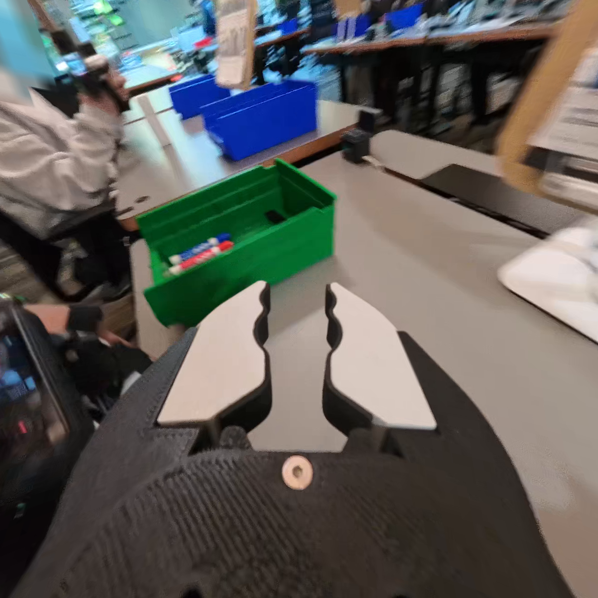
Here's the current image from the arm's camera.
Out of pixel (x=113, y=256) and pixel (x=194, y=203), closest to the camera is pixel (x=194, y=203).
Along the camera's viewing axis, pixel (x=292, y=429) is 27 centimeters out.
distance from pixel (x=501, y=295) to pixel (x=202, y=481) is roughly 38 centimeters
